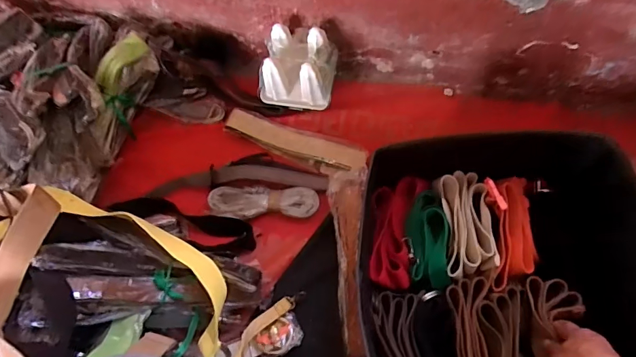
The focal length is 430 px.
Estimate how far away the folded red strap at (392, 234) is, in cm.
59.9
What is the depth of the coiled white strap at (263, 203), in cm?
68.1
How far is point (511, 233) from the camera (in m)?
0.566
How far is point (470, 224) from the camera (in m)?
0.573
